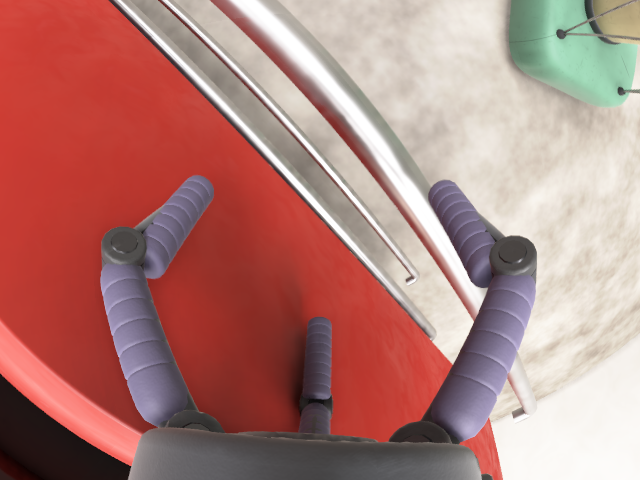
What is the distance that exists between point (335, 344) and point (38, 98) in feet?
0.765

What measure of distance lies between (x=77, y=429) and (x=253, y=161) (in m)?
0.257

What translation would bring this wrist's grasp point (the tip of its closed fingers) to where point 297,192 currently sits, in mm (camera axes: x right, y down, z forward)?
(-30, -66, 257)

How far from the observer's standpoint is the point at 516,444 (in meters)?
1.600

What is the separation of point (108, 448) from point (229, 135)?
26.7 centimetres

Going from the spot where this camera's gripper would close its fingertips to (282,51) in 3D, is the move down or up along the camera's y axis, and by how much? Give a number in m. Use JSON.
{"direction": "up", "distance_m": 0.081}

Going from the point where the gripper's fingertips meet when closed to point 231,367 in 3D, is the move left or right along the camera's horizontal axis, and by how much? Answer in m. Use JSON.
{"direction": "left", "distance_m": 0.039}

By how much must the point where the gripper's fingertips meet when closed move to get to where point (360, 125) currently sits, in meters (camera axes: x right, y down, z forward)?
(0.017, -0.051, -0.012)

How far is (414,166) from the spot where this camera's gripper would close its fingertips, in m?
0.058

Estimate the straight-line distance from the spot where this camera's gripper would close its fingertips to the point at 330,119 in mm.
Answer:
56

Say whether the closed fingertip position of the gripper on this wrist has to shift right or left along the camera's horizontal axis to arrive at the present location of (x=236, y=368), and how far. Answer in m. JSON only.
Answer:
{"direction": "left", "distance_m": 0.037}

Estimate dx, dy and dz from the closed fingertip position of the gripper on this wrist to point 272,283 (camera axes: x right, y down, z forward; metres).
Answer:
(-0.029, 0.024, 0.042)

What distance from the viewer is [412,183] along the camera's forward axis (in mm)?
130

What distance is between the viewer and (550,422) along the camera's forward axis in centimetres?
151.3

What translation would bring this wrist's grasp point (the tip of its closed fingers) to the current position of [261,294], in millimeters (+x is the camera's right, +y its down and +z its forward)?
(-33, 29, 28)

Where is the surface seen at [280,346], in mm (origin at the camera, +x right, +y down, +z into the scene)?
(-21, 57, 146)

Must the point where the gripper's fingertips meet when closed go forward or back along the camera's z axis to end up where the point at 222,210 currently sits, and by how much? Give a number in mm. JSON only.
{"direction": "forward", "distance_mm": 40}

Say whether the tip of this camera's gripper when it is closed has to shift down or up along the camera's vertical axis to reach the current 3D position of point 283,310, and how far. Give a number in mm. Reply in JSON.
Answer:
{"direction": "down", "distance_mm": 39}

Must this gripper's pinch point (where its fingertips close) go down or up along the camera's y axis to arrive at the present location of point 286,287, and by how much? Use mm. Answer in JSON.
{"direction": "down", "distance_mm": 28}

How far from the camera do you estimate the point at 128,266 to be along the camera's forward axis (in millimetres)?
65
